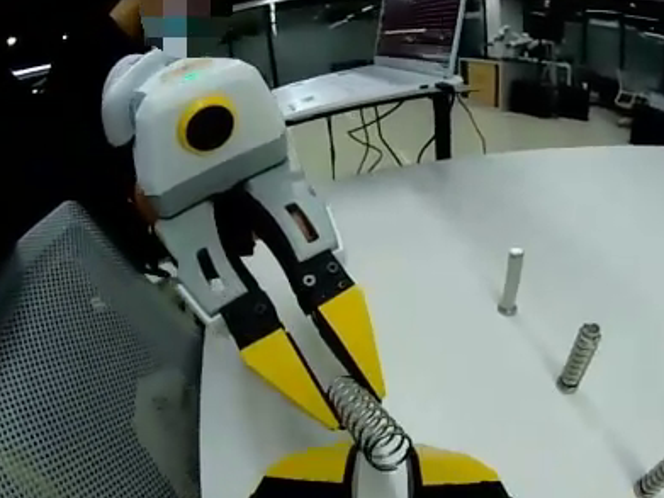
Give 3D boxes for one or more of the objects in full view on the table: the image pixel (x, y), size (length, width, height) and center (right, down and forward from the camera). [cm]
- metal rod: [588, 339], [1.5, 1.0, 5.5], [15.7, 7.0, 18.5] cm

